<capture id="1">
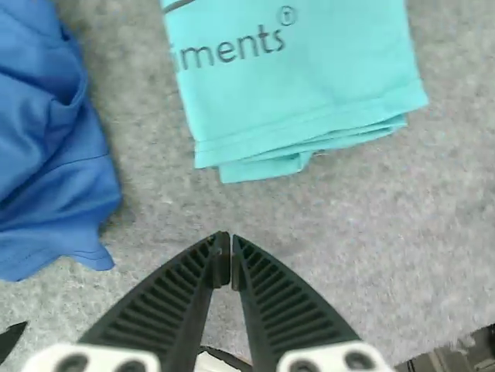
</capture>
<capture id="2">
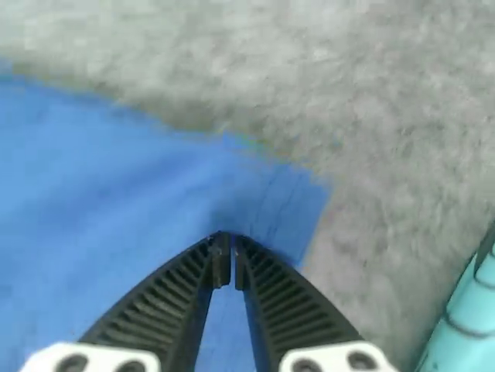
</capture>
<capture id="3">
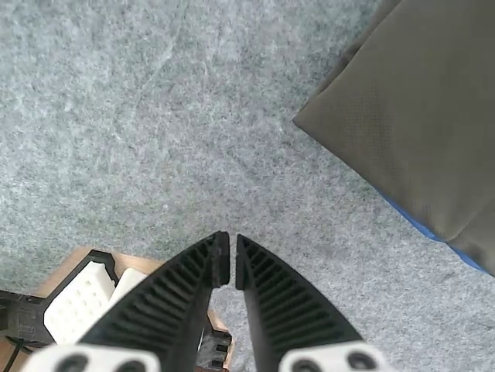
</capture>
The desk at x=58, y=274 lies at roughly 0.248 m from the camera.
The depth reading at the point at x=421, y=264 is 0.251 m.
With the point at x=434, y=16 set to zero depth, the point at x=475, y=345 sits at 0.136 m.
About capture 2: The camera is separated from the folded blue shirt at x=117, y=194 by 0.148 m.
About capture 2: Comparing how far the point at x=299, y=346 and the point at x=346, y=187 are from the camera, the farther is the point at x=346, y=187.
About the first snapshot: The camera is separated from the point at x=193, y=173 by 0.251 m.
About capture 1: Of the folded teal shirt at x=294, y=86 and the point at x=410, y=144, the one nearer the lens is the folded teal shirt at x=294, y=86.
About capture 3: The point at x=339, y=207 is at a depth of 0.231 m.
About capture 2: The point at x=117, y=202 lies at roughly 0.148 m from the camera.
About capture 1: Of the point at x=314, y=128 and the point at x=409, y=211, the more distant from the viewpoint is the point at x=409, y=211.
